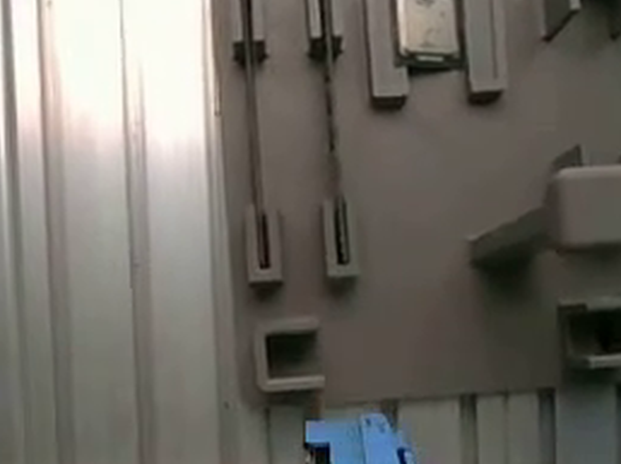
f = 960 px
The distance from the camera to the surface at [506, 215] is 47.2 cm.
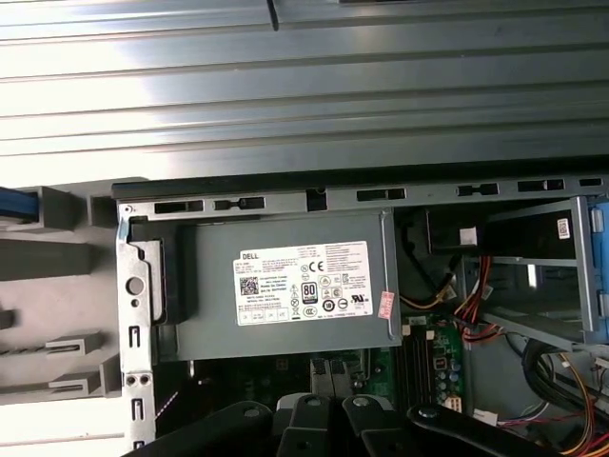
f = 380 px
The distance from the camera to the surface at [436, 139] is 38.3 cm.
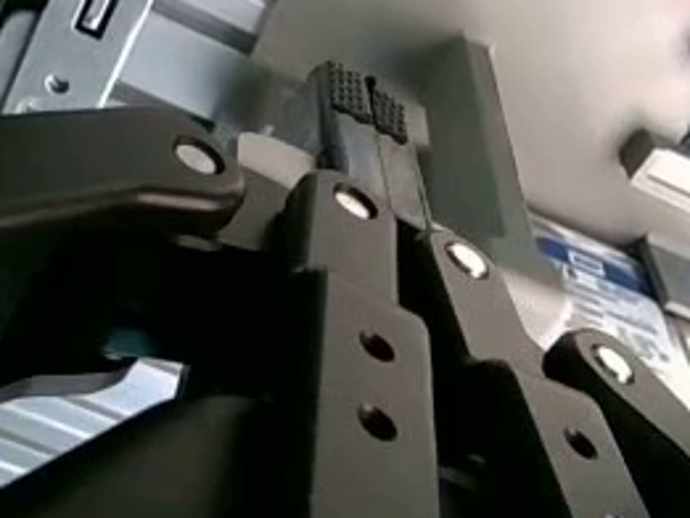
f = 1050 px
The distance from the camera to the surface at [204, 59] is 38.1 cm.
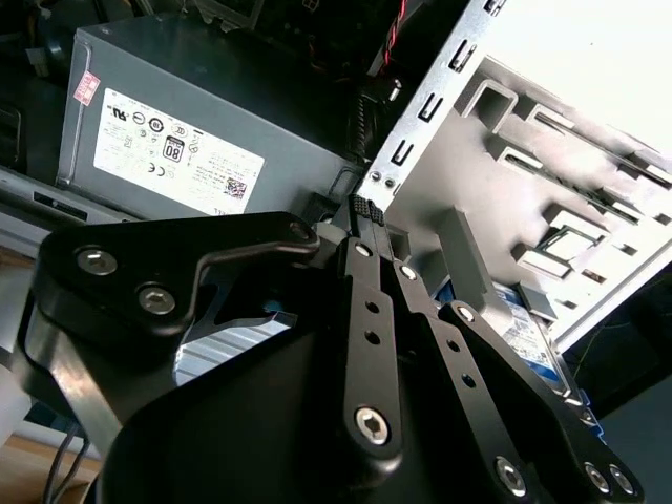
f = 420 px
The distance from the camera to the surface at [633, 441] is 163.7 cm.
